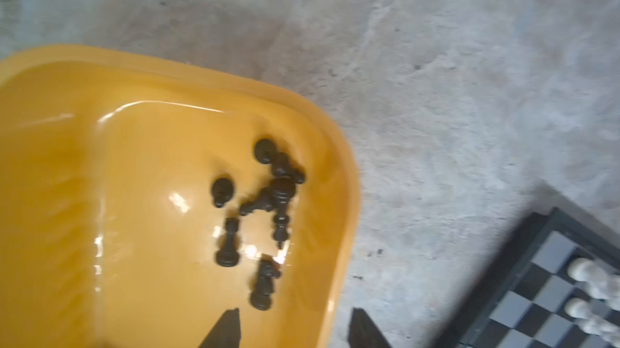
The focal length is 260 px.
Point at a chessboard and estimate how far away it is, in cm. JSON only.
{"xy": [512, 343], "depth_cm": 22.5}
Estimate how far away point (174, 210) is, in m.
0.174
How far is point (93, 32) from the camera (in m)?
0.147
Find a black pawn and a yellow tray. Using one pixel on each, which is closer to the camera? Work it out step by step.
Black pawn: pixel (227, 256), depth: about 18.3 cm
Yellow tray: pixel (95, 138), depth: about 15.0 cm
Compare the depths: 15.0 < 18.3
Closer: yellow tray
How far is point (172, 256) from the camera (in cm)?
18.3
